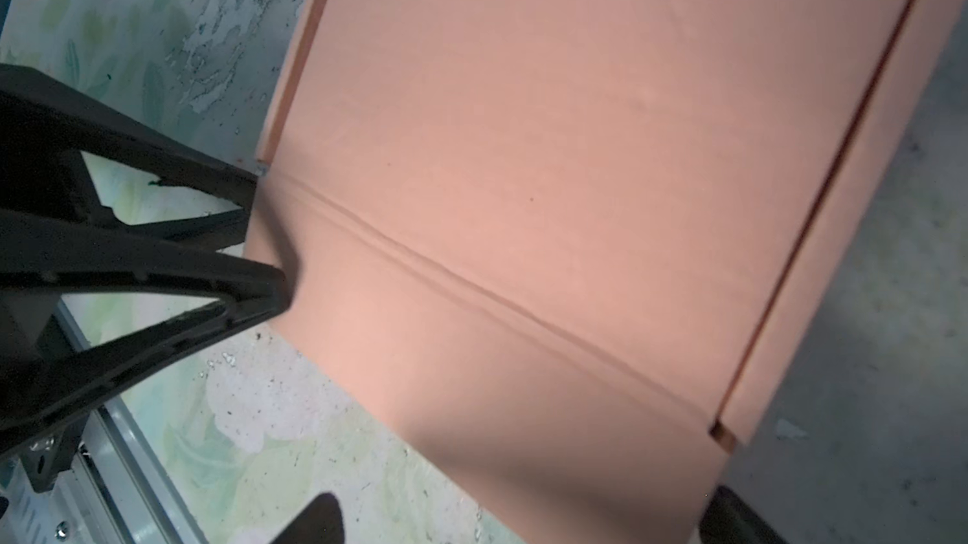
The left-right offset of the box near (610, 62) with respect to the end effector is 22 mm right.
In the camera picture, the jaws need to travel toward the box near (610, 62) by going up.
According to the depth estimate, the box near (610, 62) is 92 mm from the camera.
